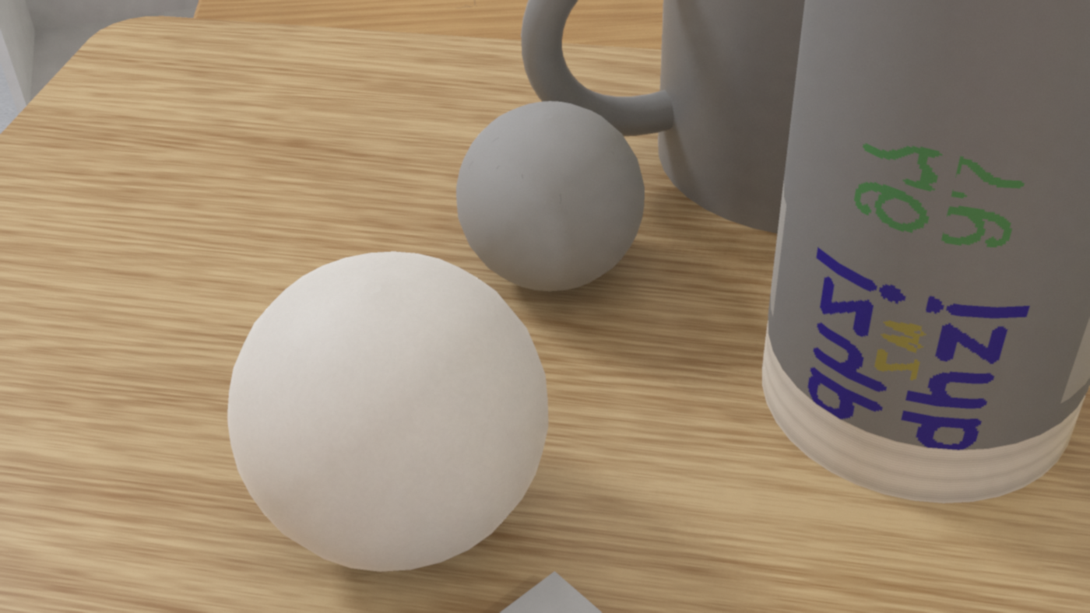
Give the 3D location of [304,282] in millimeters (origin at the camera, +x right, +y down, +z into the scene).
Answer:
(-41, -4, 216)

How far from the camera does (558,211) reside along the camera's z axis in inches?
10.48

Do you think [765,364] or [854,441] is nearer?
[854,441]

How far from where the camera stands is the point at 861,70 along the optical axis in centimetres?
19.8

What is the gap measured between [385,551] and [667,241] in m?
0.127

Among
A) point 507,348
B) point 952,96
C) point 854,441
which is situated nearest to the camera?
point 952,96

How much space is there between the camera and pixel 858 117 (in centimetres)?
20.2

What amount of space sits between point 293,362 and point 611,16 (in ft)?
0.754

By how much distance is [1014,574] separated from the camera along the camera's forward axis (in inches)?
9.06

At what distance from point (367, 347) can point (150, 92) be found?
201mm

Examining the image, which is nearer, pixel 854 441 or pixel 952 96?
pixel 952 96

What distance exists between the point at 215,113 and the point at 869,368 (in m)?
0.211

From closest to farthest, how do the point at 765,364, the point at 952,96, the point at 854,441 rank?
1. the point at 952,96
2. the point at 854,441
3. the point at 765,364

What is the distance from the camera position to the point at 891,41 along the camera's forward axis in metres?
0.190

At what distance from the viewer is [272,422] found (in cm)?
20.3

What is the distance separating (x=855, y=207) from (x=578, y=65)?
0.176 m

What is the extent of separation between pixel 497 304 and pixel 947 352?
0.258 feet

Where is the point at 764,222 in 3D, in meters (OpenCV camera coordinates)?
(0.054, -0.020, 0.309)

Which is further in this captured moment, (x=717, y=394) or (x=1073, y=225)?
(x=717, y=394)

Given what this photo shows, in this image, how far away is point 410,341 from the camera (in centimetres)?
20.2

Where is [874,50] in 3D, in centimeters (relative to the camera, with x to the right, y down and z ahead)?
(5.1, -3.9, 19.3)

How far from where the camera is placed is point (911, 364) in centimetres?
22.3

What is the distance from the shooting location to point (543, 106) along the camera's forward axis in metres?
0.277
